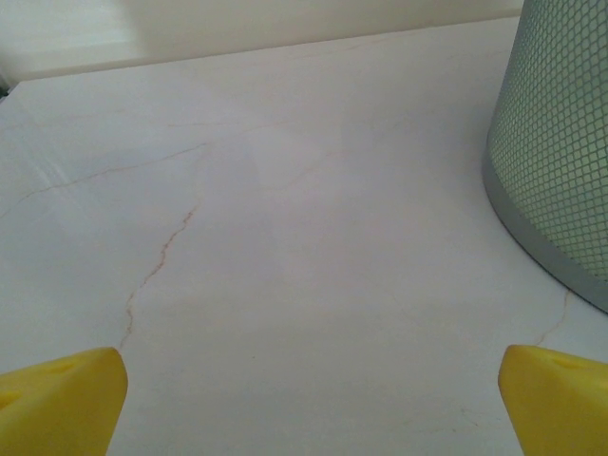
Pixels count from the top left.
(1) Which has the larger depth value, the surface at <366, 270> or the surface at <22, 403>? Use a full sentence.
Solution: Of the surface at <366, 270> and the surface at <22, 403>, the one sitting further away is the surface at <366, 270>.
(2) Report the depth value at the surface at <36, 273>. (Unit: millimeters) Use a full sentence.
Solution: The surface at <36, 273> lies at roughly 211 mm from the camera.
(3) Who's closer to the camera, the surface at <210, 427> or the surface at <185, 159>? Use a full sentence.
Solution: Weighing the surface at <210, 427> against the surface at <185, 159> for camera distance, the nearer is the surface at <210, 427>.
(4) is the surface at <590, 76> nearer to camera compared to the surface at <100, 328>
(Y/N)
Solution: Y
(5) Straight-line distance, the surface at <100, 328> to the surface at <590, 76> (millimeters)? Use a full sentence.
Solution: A straight line from the surface at <100, 328> to the surface at <590, 76> would be 232 mm long.
